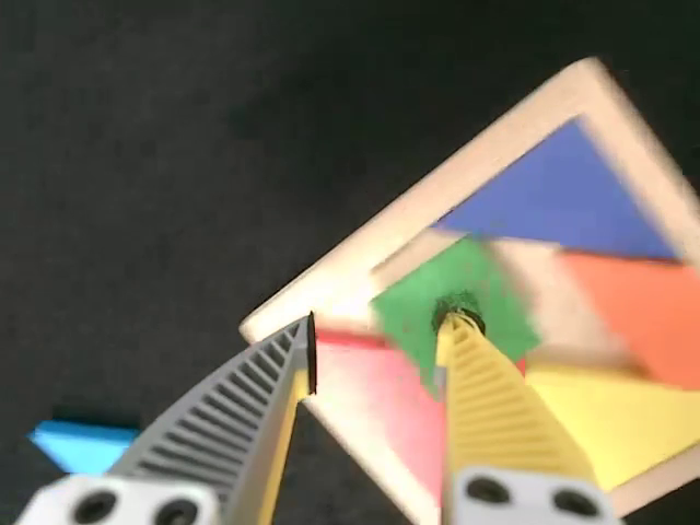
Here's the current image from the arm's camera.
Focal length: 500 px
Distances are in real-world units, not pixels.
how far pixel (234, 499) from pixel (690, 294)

0.126 m.

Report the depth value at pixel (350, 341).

0.144 m.

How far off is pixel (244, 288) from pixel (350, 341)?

0.035 m.

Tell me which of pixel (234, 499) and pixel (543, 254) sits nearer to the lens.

Pixel (234, 499).

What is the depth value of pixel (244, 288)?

0.146 m.

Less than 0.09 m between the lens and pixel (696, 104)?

Nope.

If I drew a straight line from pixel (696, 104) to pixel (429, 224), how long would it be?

0.072 m.

